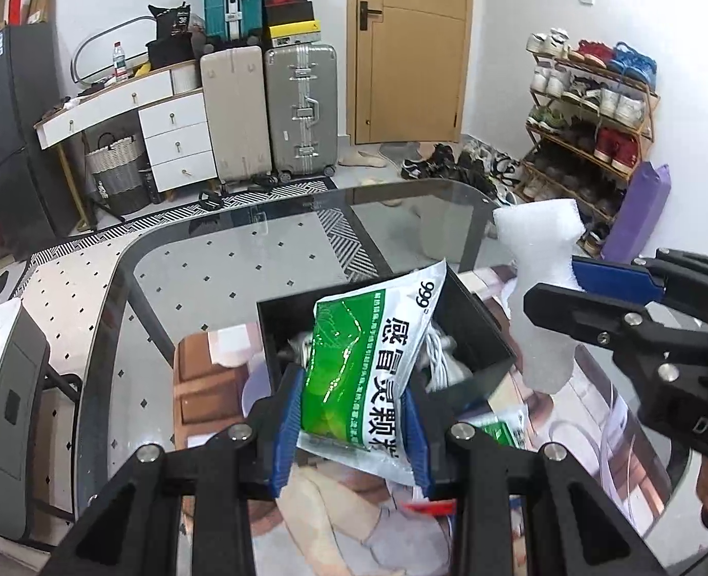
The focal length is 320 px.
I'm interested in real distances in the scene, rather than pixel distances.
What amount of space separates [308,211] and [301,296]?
33.2 centimetres

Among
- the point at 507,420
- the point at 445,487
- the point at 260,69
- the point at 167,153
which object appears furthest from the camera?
the point at 167,153

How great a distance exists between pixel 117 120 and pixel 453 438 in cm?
215.2

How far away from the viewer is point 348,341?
109 mm

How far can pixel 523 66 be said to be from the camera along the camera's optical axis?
141.9cm

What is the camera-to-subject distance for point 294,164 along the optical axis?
60.80 inches

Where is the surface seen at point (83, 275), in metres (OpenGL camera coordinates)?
(-1.246, 0.058, -1.048)

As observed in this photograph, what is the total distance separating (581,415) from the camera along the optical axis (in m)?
0.237

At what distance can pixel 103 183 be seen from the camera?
4.259 ft

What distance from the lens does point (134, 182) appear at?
4.437 ft

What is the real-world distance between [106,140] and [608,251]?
9.209 ft

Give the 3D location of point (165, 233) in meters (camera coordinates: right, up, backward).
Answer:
(-0.338, 0.098, -0.485)

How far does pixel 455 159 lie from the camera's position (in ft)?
6.011

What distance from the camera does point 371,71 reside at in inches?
68.48

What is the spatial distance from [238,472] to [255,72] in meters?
1.590

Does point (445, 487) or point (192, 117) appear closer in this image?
point (445, 487)

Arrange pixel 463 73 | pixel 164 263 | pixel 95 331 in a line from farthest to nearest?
pixel 463 73 > pixel 164 263 > pixel 95 331

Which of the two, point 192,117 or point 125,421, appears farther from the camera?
point 192,117

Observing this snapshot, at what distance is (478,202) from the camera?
58.3 centimetres

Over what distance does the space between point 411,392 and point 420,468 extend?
0.026m

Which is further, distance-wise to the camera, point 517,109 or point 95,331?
point 517,109

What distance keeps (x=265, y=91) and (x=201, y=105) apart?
0.324m

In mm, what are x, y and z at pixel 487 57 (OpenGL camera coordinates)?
(970, 1678, -1679)
